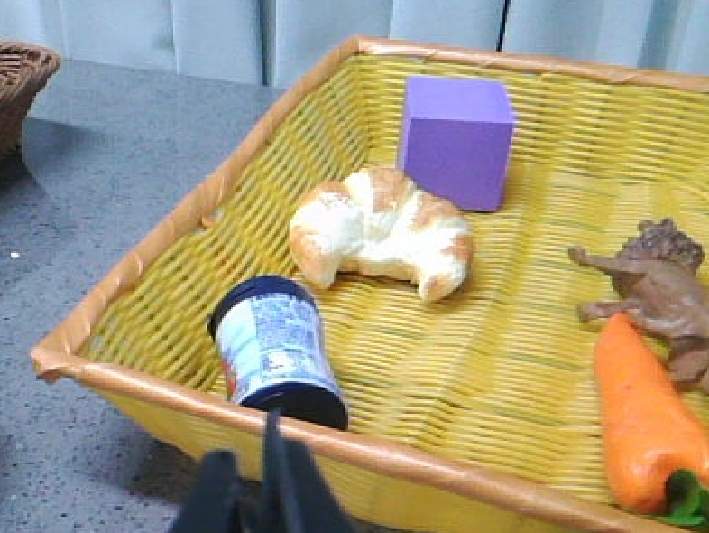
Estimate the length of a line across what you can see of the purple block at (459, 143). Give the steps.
True span ≈ 6.3 cm
Edges: (401, 138), (510, 148)
Span in pixels = √((510 − 401)² + (148 − 138)²) = 109 px
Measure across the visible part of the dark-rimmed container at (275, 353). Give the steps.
True span ≈ 4.1 cm
Edges: (225, 375), (324, 345)
Span in pixels = √((324 − 225)² + (375 − 345)²) = 103 px
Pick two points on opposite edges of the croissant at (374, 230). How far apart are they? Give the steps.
True span ≈ 9.4 cm
Edges: (291, 218), (471, 245)
Span in pixels = √((471 − 291)² + (245 − 218)²) = 182 px
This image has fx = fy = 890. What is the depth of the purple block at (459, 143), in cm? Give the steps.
Depth = focal length × true span / span in pixels = 890 × 6.3 / 109 = 51.4 cm
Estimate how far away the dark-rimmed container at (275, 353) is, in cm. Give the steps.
Depth = focal length × true span / span in pixels = 890 × 4.1 / 103 = 35.4 cm
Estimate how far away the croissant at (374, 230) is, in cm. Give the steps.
Depth = focal length × true span / span in pixels = 890 × 9.4 / 182 = 46.0 cm
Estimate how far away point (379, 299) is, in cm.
46.9
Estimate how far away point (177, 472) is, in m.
0.37
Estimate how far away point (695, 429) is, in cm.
31.9
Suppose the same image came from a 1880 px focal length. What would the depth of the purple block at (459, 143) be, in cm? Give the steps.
Depth = focal length × true span / span in pixels = 1880 × 6.3 / 109 = 108.7 cm
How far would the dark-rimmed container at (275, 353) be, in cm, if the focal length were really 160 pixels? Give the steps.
Depth = focal length × true span / span in pixels = 160 × 4.1 / 103 = 6.4 cm
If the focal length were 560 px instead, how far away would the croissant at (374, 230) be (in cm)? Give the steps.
Depth = focal length × true span / span in pixels = 560 × 9.4 / 182 = 28.9 cm
